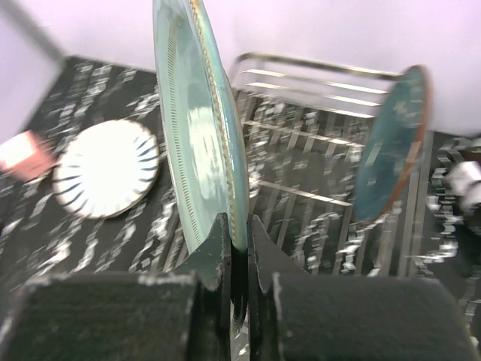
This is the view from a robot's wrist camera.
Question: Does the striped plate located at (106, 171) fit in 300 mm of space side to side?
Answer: Yes.

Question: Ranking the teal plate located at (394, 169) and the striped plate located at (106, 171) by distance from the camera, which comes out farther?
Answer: The striped plate.

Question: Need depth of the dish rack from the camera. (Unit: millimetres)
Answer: 561 mm.

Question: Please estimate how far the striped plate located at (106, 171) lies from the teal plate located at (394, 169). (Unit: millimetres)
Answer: 494 mm.

